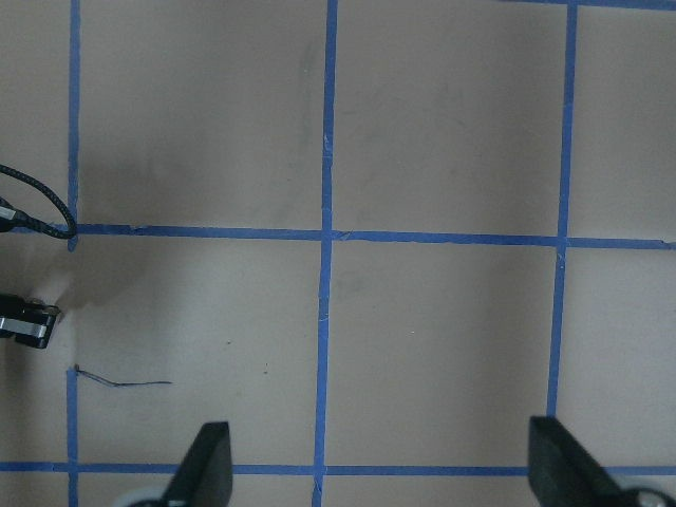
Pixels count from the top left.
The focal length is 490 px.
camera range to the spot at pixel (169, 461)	0.50 m.
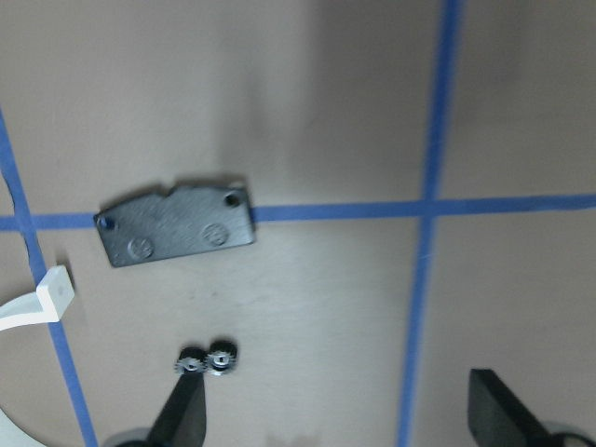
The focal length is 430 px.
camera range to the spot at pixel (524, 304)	0.29 m.
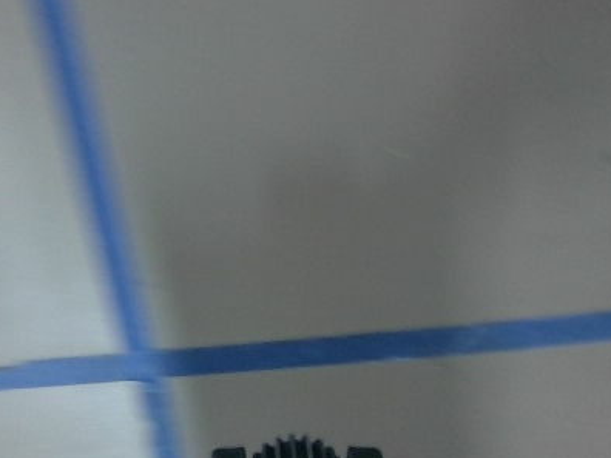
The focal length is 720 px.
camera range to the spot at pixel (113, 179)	0.22 m.
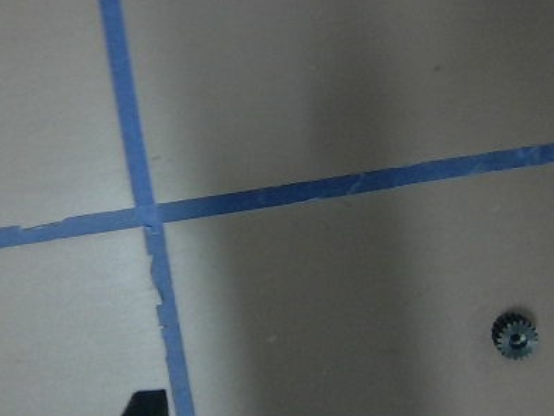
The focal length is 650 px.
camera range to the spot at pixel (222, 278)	0.34 m.
